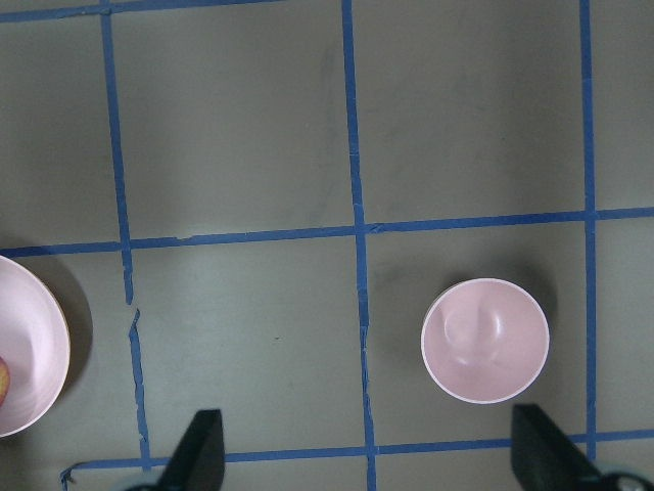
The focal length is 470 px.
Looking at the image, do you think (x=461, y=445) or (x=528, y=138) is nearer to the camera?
(x=528, y=138)

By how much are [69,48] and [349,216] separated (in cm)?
32.9

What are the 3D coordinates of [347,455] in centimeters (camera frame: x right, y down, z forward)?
(2.1, 22.7, 51.6)

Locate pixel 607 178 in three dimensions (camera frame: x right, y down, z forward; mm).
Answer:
(285, -70, 483)

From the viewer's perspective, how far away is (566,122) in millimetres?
478

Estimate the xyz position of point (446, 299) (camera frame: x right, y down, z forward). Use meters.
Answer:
(0.122, 0.054, 0.492)

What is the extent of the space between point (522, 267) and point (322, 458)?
0.297 metres

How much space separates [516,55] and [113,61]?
404 mm

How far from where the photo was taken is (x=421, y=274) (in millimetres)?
496

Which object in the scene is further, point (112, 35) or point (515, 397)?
point (515, 397)

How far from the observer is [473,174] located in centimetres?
48.5

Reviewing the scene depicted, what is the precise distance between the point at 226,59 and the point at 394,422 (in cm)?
41.8

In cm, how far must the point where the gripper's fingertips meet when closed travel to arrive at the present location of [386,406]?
37.2

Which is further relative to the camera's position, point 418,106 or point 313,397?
point 313,397

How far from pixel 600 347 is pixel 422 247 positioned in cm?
21.8

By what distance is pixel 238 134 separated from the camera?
483 millimetres

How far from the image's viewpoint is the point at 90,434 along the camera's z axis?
51.6cm

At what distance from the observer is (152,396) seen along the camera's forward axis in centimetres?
51.1

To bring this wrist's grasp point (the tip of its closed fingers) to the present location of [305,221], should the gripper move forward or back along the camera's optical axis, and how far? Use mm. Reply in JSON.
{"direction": "forward", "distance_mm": 331}

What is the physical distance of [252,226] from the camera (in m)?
0.492

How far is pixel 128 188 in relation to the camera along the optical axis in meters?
0.490

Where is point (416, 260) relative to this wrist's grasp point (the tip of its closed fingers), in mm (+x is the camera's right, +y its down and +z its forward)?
(80, -44, 334)

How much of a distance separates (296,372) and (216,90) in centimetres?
30.4

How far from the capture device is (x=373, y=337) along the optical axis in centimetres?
50.3

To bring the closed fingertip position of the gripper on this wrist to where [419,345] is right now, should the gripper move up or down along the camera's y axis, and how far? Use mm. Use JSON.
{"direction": "down", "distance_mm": 47}
